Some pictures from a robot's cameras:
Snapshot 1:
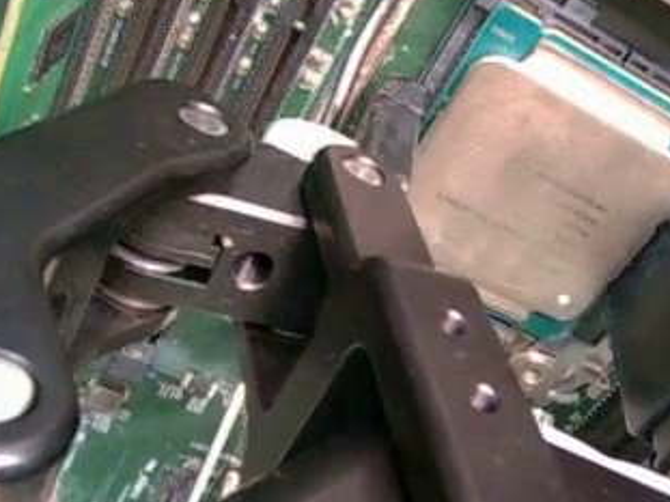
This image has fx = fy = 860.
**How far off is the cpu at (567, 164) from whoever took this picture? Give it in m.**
0.138 meters.

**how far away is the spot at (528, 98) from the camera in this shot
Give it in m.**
0.132 meters.

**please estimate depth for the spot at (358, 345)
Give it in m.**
0.087 meters.

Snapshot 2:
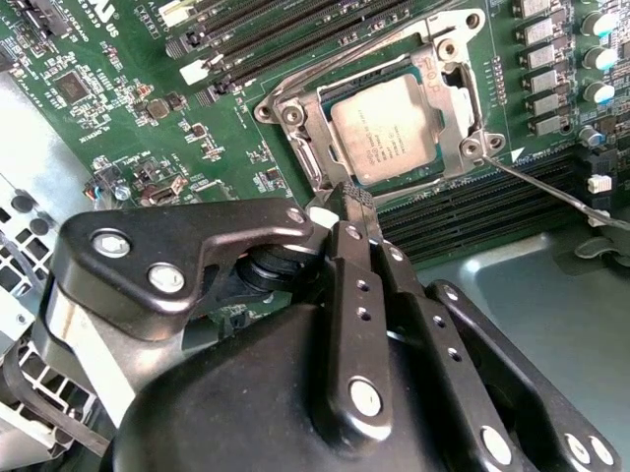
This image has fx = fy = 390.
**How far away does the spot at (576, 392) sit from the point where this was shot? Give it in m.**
0.152 meters.

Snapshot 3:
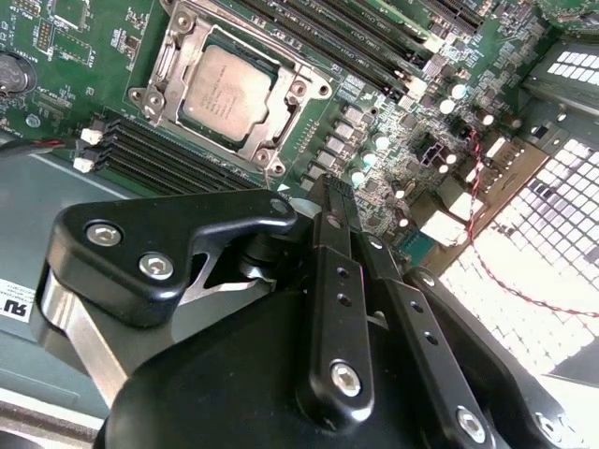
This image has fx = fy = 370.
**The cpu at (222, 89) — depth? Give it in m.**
0.205 meters.

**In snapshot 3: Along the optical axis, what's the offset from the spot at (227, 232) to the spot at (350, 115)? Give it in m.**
0.114 meters.

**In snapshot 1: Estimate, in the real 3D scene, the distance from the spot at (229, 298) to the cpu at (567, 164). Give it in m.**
0.064 meters.

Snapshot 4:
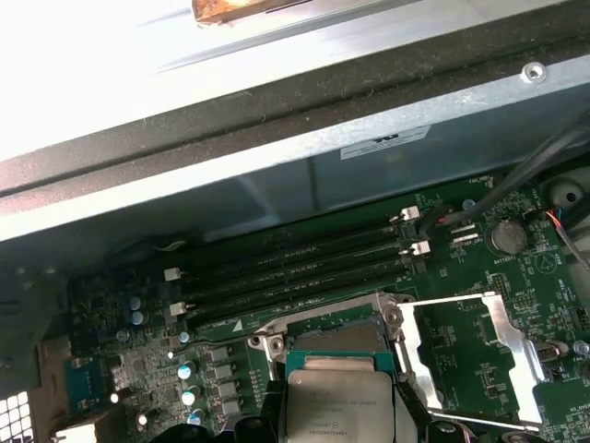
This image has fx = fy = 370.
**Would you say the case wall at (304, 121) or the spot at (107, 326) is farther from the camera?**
The spot at (107, 326).

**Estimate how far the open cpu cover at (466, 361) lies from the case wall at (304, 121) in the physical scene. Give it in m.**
0.191 meters.

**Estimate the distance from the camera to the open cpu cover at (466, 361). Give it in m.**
0.210 meters.

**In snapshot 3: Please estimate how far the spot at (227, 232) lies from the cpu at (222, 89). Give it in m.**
0.134 meters.

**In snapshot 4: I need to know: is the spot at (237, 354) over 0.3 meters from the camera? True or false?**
False.

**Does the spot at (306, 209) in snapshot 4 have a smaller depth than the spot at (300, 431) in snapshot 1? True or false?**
False.

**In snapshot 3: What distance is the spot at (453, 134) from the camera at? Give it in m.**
0.220 meters.

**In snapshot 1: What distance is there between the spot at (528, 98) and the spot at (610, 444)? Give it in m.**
0.088 meters.

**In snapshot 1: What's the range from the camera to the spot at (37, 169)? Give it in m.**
0.085 meters.

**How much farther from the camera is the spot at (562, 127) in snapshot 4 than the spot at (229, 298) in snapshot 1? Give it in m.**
0.059 meters.

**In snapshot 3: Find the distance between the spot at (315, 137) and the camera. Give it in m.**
0.227 meters.

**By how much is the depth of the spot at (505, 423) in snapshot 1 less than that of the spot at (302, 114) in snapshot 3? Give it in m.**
0.145 meters.

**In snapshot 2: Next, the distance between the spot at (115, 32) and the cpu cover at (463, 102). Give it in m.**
0.147 meters.

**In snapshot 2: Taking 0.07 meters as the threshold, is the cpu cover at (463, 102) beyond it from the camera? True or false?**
True.

